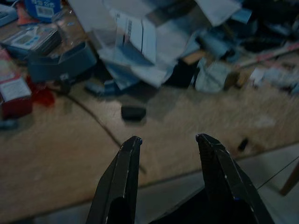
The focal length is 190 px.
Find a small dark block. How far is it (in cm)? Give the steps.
Pixel: (133, 112)
Edge pixels: (121, 113), (146, 113)
Apparent size = 146 - 121 = 25 px
True size ≈ 3.4 cm
Distance = focal length * true size / apparent size = 190 * 3.4 / 25 = 25.8 cm
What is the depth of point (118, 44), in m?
0.298
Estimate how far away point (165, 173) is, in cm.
21.5
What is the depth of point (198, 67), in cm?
32.1
